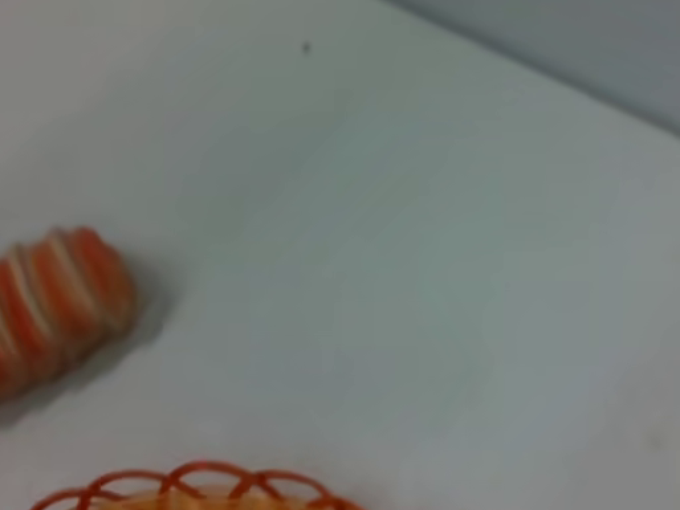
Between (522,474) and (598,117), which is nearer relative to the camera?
(522,474)

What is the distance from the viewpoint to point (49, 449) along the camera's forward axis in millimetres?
364

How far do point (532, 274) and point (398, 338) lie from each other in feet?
0.232

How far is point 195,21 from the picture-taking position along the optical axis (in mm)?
499

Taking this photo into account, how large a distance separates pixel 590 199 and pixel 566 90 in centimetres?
7.2

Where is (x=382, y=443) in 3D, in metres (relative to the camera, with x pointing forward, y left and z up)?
(0.347, -0.018, -0.081)

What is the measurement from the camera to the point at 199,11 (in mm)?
503

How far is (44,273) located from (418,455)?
187 mm

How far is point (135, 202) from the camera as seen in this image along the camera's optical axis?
432mm

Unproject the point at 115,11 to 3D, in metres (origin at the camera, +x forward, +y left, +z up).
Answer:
(0.512, 0.141, 0.154)

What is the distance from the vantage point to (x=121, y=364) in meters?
0.382

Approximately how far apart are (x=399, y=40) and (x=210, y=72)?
11.3 cm

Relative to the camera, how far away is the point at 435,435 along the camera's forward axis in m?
0.346

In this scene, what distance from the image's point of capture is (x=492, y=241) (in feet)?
1.286

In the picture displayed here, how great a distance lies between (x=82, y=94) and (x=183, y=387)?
0.671 feet

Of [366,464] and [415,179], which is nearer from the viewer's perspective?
[366,464]

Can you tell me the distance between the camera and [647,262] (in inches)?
14.80

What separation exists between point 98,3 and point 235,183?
0.179 metres

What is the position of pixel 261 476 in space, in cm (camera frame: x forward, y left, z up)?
(33.1, 3.2, -9.1)

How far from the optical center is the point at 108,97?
475mm
